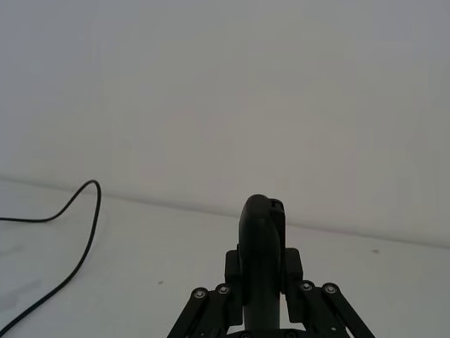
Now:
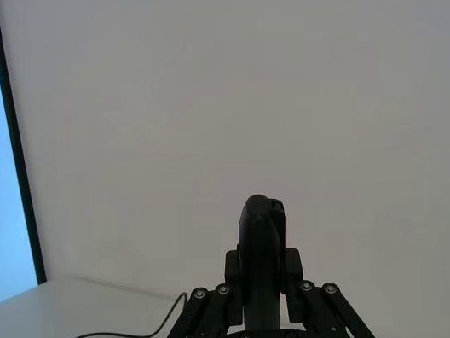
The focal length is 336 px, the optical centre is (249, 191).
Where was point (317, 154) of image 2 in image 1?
[262, 1]
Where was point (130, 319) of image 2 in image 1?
[36, 212]
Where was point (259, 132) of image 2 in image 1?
out of view
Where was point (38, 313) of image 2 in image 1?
out of view
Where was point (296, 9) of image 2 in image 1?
out of view
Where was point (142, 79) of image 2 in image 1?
out of view
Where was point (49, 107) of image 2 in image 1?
out of view
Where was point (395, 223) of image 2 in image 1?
[346, 92]
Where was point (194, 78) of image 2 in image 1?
out of view
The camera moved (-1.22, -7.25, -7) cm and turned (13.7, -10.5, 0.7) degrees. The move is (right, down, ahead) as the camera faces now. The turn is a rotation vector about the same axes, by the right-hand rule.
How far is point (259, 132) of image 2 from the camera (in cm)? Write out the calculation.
Same point in image 1: out of view, so can't triangulate
Depth ≈ 52.9 cm
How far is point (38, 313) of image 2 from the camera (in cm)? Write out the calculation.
Same point in image 1: out of view, so can't triangulate
Depth ≈ 62.8 cm
